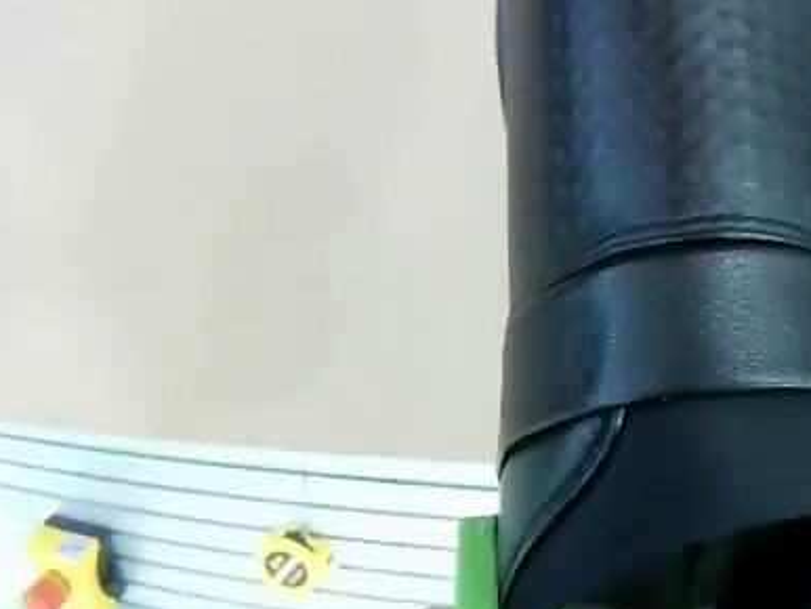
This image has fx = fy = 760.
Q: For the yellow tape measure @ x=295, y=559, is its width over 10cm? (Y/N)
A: N
